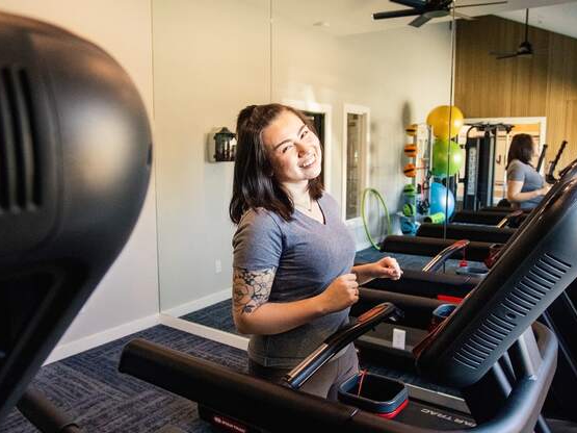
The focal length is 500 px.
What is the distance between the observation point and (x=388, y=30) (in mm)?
3493

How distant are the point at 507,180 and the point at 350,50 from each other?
59.5 inches

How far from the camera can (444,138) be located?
10.7ft

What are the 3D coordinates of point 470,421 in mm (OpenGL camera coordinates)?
(653, -733, -1798)

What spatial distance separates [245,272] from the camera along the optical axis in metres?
1.32

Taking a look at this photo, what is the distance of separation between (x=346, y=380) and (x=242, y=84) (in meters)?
3.07

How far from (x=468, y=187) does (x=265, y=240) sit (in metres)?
2.34

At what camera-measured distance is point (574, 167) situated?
5.37 ft

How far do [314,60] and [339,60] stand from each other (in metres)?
0.20

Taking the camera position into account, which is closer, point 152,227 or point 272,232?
point 272,232

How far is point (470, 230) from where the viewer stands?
3208mm

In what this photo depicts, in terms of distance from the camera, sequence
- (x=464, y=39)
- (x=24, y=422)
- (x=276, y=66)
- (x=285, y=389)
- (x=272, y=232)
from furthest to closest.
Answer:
1. (x=276, y=66)
2. (x=464, y=39)
3. (x=24, y=422)
4. (x=272, y=232)
5. (x=285, y=389)

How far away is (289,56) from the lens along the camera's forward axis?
12.8 ft

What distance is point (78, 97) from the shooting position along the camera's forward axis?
8.5 inches

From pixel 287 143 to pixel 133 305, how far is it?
9.48ft

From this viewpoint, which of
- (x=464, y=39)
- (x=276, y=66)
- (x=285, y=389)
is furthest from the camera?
(x=276, y=66)

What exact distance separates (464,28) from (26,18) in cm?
338

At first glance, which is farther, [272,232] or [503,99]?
[503,99]

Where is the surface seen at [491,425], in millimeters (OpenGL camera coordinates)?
(329, -338, -814)

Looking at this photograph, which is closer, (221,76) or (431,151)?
(431,151)

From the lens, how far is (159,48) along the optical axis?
153 inches

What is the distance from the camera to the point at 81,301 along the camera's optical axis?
0.91ft

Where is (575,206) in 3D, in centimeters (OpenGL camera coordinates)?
(37, 1, -64)
